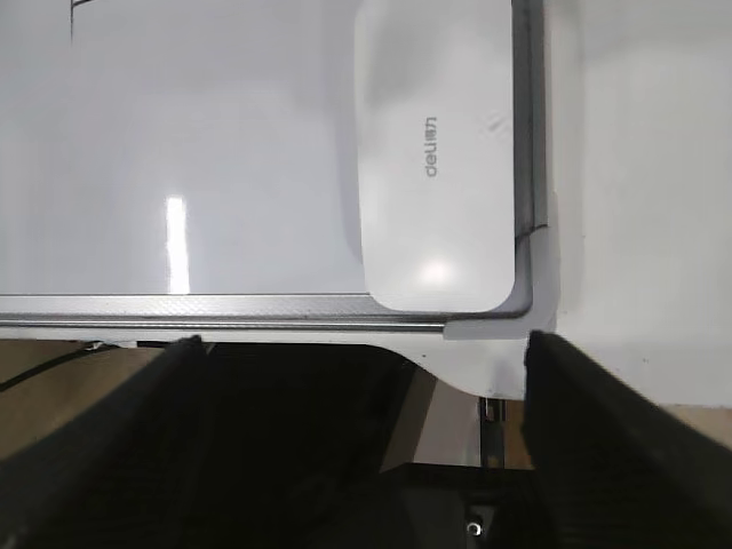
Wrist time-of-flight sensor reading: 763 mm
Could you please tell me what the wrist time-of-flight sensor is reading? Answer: 763 mm.
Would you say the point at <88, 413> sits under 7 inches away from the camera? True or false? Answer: True.
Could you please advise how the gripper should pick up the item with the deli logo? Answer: Grip it gently across its narrower sides.
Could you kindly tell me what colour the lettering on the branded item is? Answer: Grey.
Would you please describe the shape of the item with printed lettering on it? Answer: It is an oblong with rounded corners.
